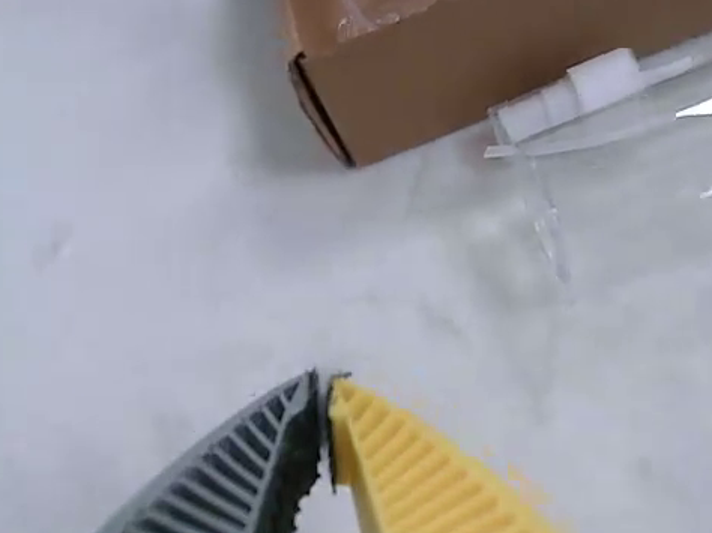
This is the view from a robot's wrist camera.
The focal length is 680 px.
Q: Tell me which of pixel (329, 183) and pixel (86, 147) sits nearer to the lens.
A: Pixel (329, 183).
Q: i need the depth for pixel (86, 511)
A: 253 mm.
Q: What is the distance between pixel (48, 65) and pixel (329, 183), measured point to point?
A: 217 mm.
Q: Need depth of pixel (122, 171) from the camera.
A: 333 mm.
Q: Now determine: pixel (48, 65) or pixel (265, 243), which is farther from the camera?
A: Pixel (48, 65).
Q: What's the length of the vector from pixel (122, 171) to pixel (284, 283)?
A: 118 mm.
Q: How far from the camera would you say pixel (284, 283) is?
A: 270 mm.
